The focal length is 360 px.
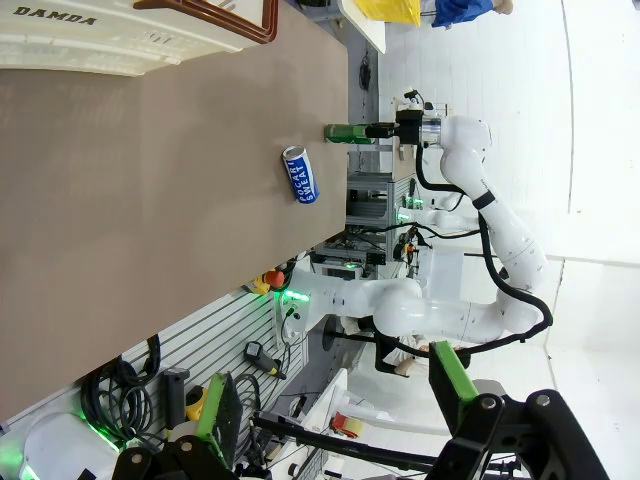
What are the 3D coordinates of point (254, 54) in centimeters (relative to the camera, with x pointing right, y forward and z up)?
(-13.6, 58.7, 37.9)

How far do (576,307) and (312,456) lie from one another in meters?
4.181

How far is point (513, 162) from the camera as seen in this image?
3.773 metres

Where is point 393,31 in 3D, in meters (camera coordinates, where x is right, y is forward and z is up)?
(0.825, 3.889, 2.871)

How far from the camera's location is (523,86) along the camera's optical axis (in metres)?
3.436

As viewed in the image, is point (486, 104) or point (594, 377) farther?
point (486, 104)

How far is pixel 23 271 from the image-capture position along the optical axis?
274mm

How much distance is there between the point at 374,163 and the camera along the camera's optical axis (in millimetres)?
4051

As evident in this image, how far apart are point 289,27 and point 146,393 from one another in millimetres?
797

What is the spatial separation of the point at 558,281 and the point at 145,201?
464.2 centimetres

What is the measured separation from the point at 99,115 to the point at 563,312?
4.911 m

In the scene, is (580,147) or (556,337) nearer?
(580,147)

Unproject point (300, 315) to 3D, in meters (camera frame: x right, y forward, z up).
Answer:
(-0.089, 1.154, -0.181)

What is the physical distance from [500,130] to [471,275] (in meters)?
1.770

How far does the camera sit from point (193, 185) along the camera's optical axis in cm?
50.9

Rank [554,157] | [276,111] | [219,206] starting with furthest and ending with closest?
[554,157]
[276,111]
[219,206]

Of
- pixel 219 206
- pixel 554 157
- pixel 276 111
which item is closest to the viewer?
pixel 219 206

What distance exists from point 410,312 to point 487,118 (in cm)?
370.3

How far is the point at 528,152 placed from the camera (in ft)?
11.980

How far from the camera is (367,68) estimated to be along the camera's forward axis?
151.99 inches

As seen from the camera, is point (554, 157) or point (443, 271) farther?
point (554, 157)

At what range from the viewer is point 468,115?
12.618ft

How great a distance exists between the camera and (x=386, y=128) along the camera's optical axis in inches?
33.48
